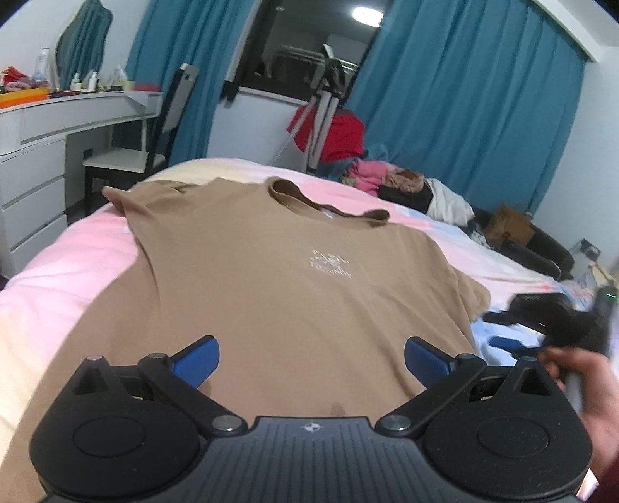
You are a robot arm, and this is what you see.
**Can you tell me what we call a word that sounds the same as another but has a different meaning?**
A homophone.

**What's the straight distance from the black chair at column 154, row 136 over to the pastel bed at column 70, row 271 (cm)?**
110.2 centimetres or so.

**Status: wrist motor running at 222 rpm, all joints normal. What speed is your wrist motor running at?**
My wrist motor is running at 222 rpm.

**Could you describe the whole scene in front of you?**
A tan shirt is spread out in front of my gripper, with a pile of other clothes behind it. Further back there are long blue-green curtains, a window, and a white dressing table with a mirror and a chair. At the right, someone's hand is holding a dark device.

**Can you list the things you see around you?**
I see a tan shirt, a bed, a pile of clothes, a chair, a white dressing table, a mirror, curtains and a hand holding a dark device.

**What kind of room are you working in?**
I'm in a bedroom.

